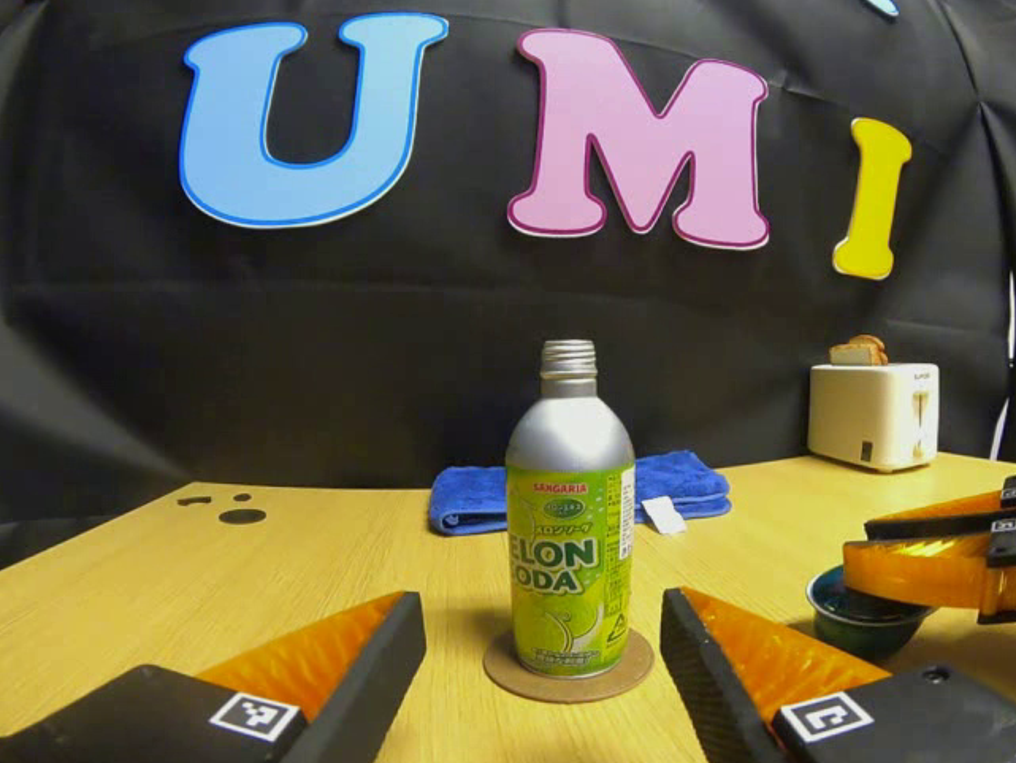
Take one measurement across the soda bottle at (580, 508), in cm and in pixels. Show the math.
True span ≈ 5.9 cm
Edge pixels: (507, 508), (633, 508)
Span in the image = 633 - 507 = 126 px
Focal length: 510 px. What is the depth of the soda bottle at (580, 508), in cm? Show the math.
Depth = focal length · true span / span in the image = 510 · 5.9 / 126 = 23.9 cm
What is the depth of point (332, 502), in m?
0.537
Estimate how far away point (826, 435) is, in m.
0.672
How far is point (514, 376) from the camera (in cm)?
58.4
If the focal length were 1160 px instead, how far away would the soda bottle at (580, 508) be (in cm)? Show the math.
Depth = focal length · true span / span in the image = 1160 · 5.9 / 126 = 54.3 cm
